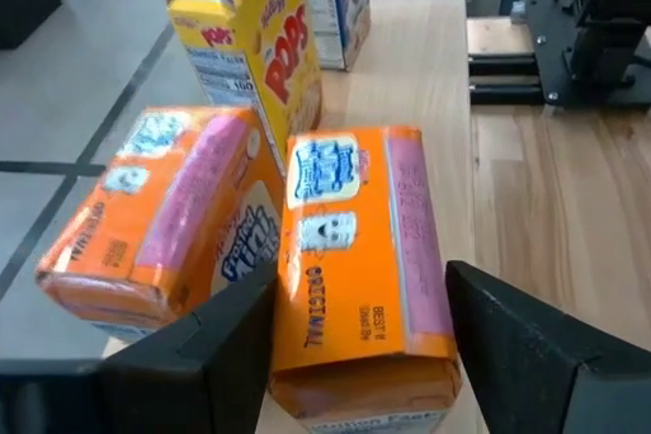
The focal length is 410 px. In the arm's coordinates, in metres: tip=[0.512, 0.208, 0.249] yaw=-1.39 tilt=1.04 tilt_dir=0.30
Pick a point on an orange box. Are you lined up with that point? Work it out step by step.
Orange box: at (367, 377)
Where the gripper would land if lowered vertically: (369, 280)
Offset right in the picture ≈ 0.000 m
Offset up in the picture ≈ -0.029 m
Picture right, in the arm's axes = (cos(yaw), sin(yaw)) = (cos(-1.39), sin(-1.39)) = (0.180, -0.984)
Picture up, in the arm's axes = (-sin(yaw), cos(yaw)) = (0.984, 0.180)
Move = offset right × picture right + offset up × picture up = 0.000 × (0.180, -0.984) + (-0.029) × (0.984, 0.180) = (-0.029, -0.005) m
Target = tip + move = (0.512, 0.208) + (-0.029, -0.005) = (0.483, 0.203) m
Length of the move = √((-0.029)² + (-0.005)²) = 0.029 m
Lined up (within 0.02 m)? 0.029 ≥ 0.02, so no
